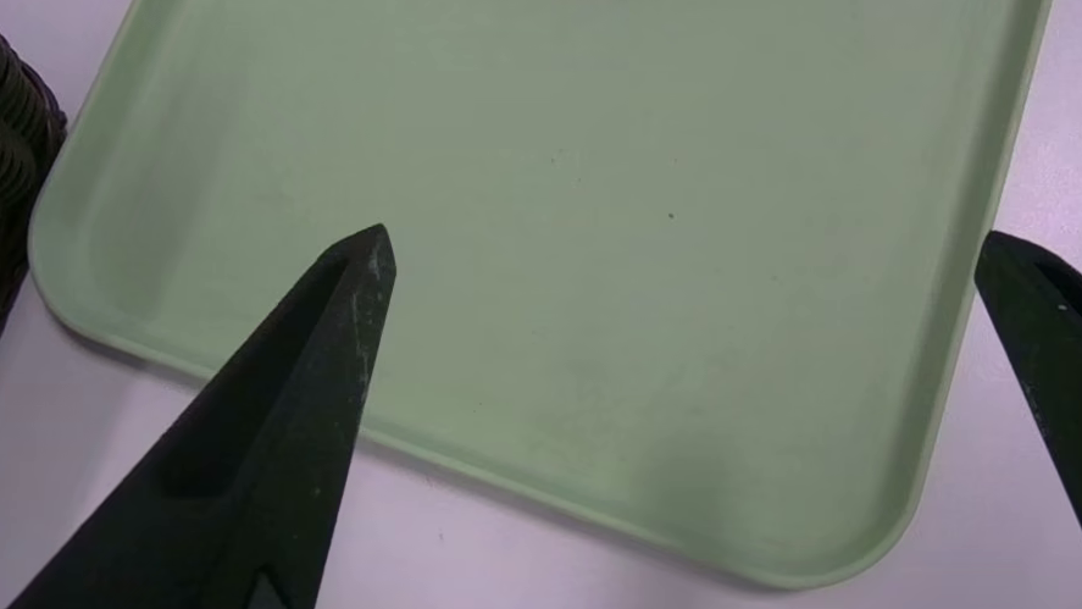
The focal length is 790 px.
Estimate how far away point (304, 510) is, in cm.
8.4
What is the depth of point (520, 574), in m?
0.220
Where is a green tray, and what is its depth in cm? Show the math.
Position in the image: (637, 60)
Edge pixels: (135, 1), (986, 226)
Size in the image = √((986 - 135)² + (226 - 1)²) = 880 px
Physical size ≈ 27.3 cm
Distance from the camera = focal length · physical size / size in the image = 790 · 27.3 / 880 = 24.5 cm
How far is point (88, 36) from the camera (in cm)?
26.2
